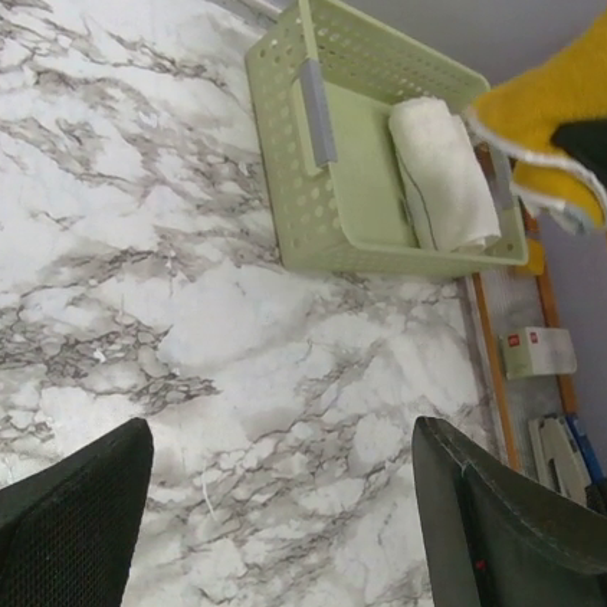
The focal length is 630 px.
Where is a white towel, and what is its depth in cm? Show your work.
Location: (452, 209)
Edge pixels: (415, 99), (466, 252)
Size in pixels = √((466 - 415)² + (252 - 99)²) = 161 px
Actual size ≈ 16.4 cm
Depth = focal length · actual size / size in pixels = 630 · 16.4 / 161 = 64.2 cm
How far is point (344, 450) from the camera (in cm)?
52.3
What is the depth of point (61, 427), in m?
0.36
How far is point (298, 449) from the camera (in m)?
0.49
